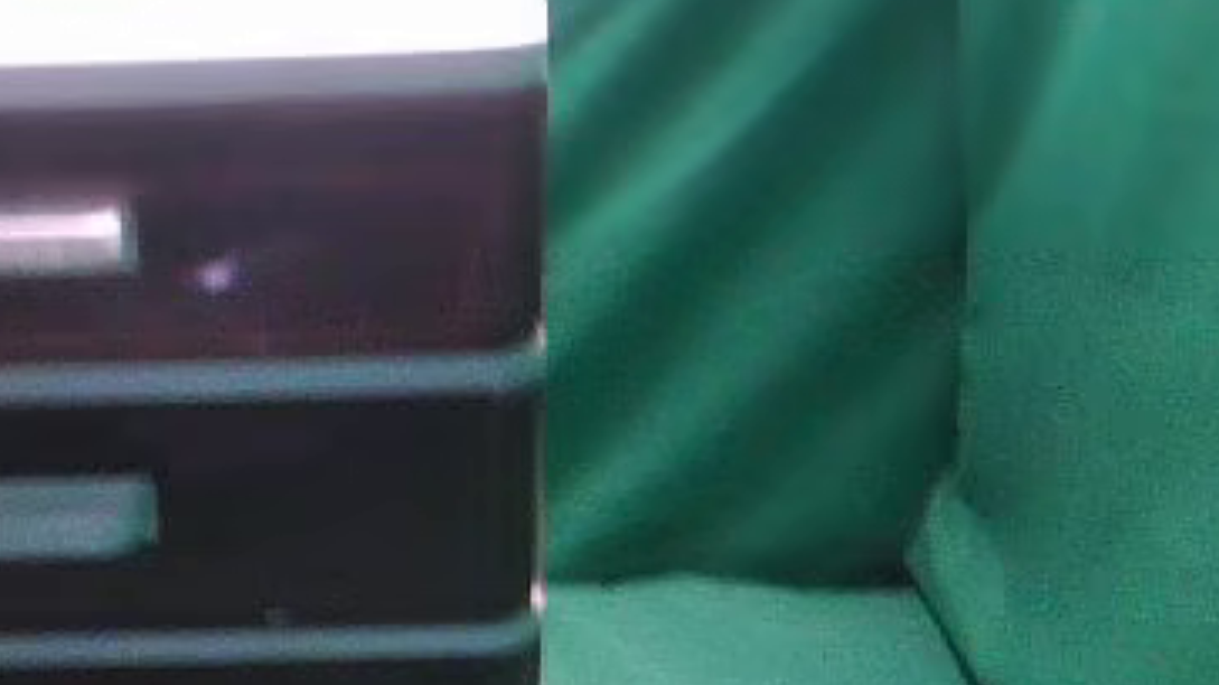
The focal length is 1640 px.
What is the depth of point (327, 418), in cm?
49.0
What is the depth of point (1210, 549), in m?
0.49
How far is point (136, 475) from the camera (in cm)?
49.6
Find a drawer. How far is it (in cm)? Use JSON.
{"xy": [290, 518], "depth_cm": 50.0}
